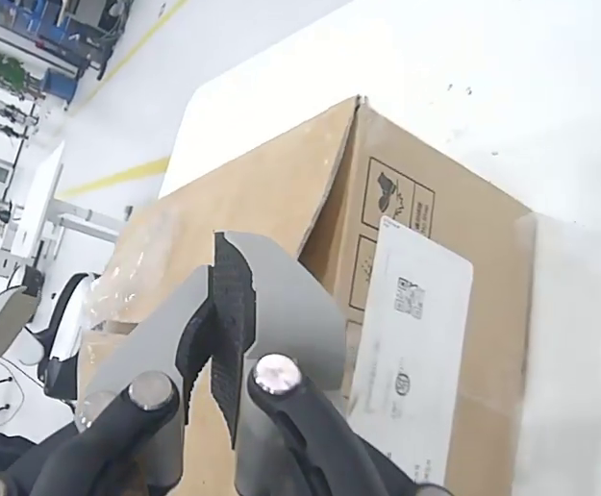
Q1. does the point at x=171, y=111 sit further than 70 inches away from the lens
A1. Yes

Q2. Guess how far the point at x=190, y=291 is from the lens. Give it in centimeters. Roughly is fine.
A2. 11 centimeters

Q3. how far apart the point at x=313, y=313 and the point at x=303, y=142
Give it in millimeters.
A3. 150 millimeters

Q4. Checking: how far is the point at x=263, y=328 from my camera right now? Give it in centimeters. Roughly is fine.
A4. 10 centimeters

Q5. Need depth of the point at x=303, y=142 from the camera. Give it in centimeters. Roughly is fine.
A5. 23 centimeters

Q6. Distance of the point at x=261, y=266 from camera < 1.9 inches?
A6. No

